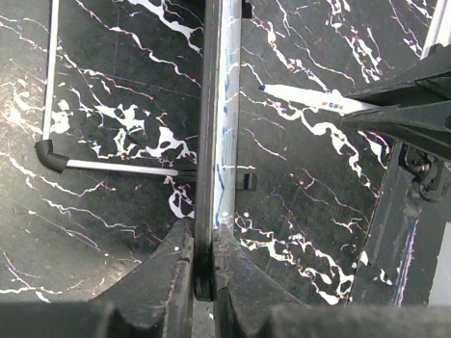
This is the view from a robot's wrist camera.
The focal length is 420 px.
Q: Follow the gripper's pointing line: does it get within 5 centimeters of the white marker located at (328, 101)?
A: No.
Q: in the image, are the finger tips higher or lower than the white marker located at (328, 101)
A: Lower.
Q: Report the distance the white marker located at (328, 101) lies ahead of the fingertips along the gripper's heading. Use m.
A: 0.123
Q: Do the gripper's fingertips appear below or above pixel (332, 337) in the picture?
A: Above.
